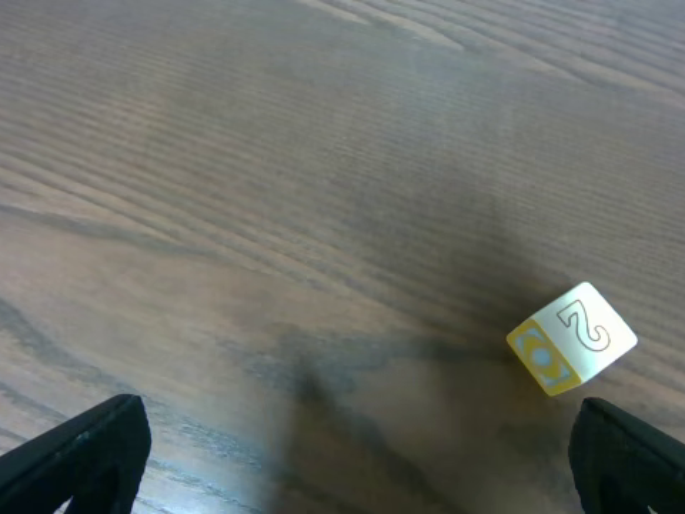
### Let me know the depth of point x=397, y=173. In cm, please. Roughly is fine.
24 centimetres

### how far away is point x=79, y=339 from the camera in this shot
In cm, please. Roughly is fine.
20 centimetres

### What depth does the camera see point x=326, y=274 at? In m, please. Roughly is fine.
0.21 metres

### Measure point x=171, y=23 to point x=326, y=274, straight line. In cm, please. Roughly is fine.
19 centimetres

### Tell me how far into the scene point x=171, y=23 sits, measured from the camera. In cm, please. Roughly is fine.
28 centimetres

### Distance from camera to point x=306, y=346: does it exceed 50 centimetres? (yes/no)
No

